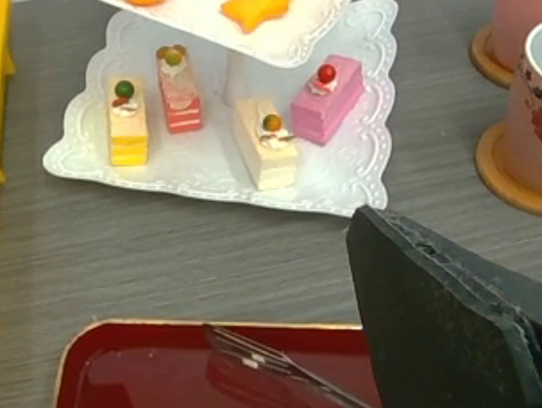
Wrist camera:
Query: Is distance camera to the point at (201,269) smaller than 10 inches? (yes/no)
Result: no
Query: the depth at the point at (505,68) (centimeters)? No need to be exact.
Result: about 59 centimeters
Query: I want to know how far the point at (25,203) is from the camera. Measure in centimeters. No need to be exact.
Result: about 50 centimeters
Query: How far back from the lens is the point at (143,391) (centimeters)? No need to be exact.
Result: about 42 centimeters
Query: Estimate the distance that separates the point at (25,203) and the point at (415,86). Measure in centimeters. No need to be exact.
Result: about 32 centimeters
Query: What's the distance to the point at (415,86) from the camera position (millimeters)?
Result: about 584 millimeters
